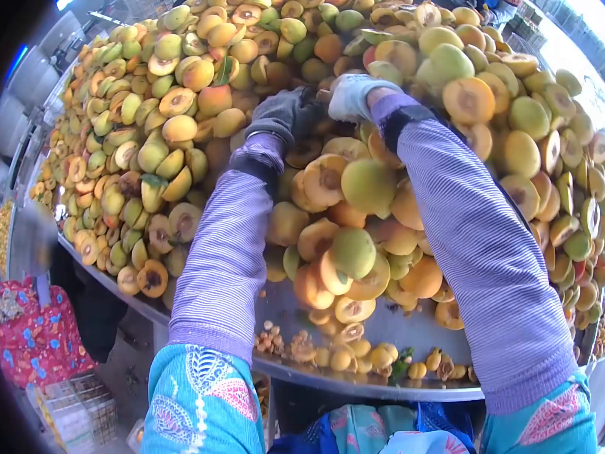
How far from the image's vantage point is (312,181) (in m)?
0.27

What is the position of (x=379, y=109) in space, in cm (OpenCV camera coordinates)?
(7.8, -12.5, 21.1)

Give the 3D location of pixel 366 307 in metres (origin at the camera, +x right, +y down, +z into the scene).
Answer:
(0.093, 0.120, 0.320)

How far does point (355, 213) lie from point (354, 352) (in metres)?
0.21

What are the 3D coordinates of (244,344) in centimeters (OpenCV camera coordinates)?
(-4.7, 9.1, 16.1)

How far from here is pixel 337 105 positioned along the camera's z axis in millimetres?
274

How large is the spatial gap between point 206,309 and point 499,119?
41.0 cm

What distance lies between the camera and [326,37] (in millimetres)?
364

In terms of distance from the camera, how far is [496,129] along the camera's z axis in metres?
0.21

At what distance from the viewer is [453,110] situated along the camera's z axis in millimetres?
213

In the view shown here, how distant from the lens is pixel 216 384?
4.76 inches

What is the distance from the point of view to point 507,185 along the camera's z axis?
192 millimetres

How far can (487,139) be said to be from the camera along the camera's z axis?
0.620ft

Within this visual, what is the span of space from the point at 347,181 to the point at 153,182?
32.7 centimetres

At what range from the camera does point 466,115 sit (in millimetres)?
202

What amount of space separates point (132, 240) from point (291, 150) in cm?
35.2
